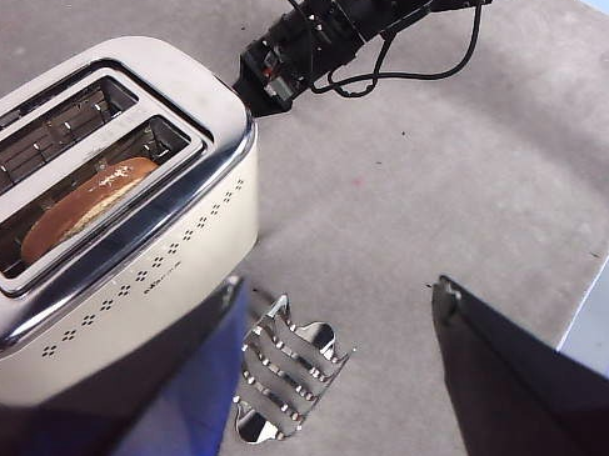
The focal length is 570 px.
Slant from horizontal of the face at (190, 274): 89°
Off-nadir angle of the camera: 28°
